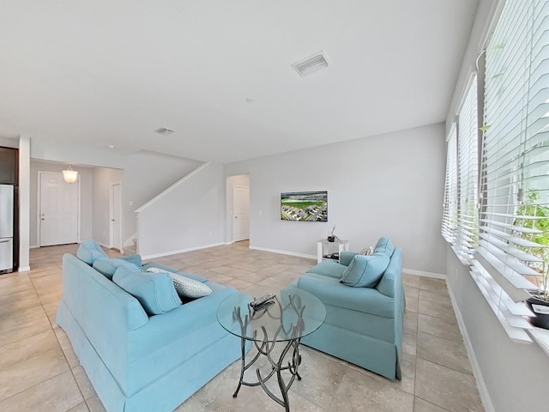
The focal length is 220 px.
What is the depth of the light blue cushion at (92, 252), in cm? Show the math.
Edges: (76, 254), (108, 256)
Real span across the view ~ 33.0 cm
Apparent span = sqrt((108 - 76)**2 + (256 - 254)**2) = 32 px
Distance from the camera = focal length * real span / apparent span = 220 * 33.0 / 32 = 226.9 cm
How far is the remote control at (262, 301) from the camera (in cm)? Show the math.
Edges: (249, 304), (275, 296)
Real span across the view ~ 22.4 cm
Apparent span = sqrt((275 - 249)**2 + (304 - 296)**2) = 27 px
Distance from the camera = focal length * real span / apparent span = 220 * 22.4 / 27 = 182.5 cm
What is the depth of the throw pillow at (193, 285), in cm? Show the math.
Edges: (172, 279), (212, 292)
Real span across the view ~ 33.8 cm
Apparent span = sqrt((212 - 172)**2 + (292 - 279)**2) = 42 px
Distance from the camera = focal length * real span / apparent span = 220 * 33.8 / 42 = 177.0 cm
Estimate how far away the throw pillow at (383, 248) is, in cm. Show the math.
Edges: (375, 245), (394, 249)
Real span across the view ~ 22.9 cm
Apparent span = sqrt((394 - 375)**2 + (249 - 245)**2) = 19 px
Distance from the camera = focal length * real span / apparent span = 220 * 22.9 / 19 = 265.2 cm
